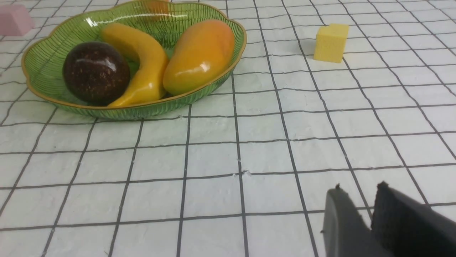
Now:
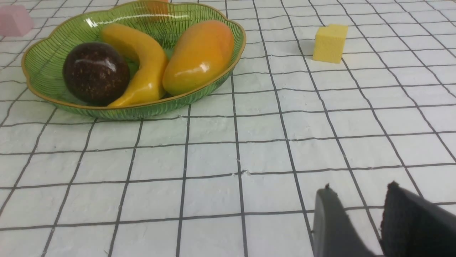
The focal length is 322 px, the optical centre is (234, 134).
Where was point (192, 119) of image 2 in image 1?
[193, 119]
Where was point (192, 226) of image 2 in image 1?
[193, 226]
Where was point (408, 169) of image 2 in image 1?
[410, 169]
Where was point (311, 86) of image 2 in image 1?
[312, 86]
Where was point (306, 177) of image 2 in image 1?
[308, 178]
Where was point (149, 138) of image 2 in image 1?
[150, 138]
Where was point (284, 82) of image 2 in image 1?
[284, 82]
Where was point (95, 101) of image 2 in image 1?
[95, 101]
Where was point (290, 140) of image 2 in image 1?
[291, 140]
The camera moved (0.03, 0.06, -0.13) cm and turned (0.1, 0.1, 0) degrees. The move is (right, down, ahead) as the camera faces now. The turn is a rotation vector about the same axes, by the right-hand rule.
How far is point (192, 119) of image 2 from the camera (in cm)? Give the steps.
Match in image 1: (193, 119)
Lens distortion: small
Corrected for the turn = (193, 119) rotated by (-0.1, -0.1, 0) degrees = (192, 120)
Disparity in y = 120 - 119 = 1 px, too small to triangulate
Depth by eye ≈ 33.4 cm
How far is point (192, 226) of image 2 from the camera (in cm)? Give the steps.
Match in image 1: (193, 226)
Lens distortion: small
Corrected for the turn = (193, 226) rotated by (-0.1, -0.1, 0) degrees = (192, 227)
Disparity in y = 227 - 226 = 1 px, too small to triangulate
Depth by eye ≈ 24.5 cm
